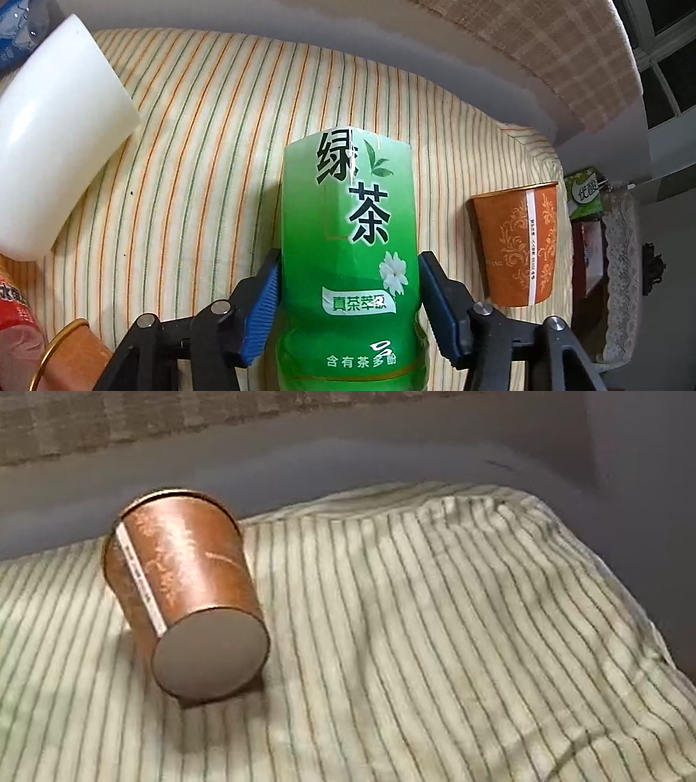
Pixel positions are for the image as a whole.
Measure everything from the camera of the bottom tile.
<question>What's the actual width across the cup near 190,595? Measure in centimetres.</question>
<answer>6</answer>
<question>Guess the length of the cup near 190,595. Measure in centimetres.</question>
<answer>10</answer>
